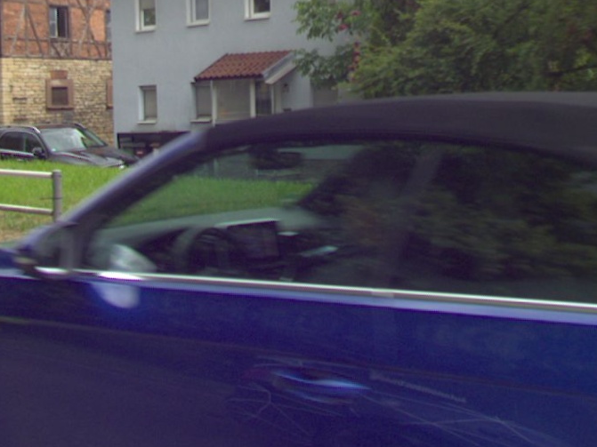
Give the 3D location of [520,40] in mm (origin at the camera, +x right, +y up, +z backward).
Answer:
(2100, 1704, -8528)

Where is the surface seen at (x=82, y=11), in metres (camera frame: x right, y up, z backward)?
(-8.59, 8.14, -34.01)

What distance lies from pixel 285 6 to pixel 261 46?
1.30m

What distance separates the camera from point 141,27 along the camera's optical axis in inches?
1029

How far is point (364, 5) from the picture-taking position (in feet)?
65.8

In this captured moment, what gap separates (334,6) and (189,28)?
6.43 meters

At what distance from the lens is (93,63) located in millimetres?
34721

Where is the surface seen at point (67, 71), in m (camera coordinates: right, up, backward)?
(-9.03, 5.70, -33.51)

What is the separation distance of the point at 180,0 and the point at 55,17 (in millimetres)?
10258

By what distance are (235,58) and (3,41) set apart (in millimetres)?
11752

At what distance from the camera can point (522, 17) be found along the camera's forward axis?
8577 mm

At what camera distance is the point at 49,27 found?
3268cm

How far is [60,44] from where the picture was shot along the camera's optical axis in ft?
109

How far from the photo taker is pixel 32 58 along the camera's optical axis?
3200cm

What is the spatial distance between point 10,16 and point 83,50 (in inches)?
151

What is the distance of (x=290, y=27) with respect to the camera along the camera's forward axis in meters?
22.6

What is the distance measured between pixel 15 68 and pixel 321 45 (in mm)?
14383

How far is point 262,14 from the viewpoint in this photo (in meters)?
23.3
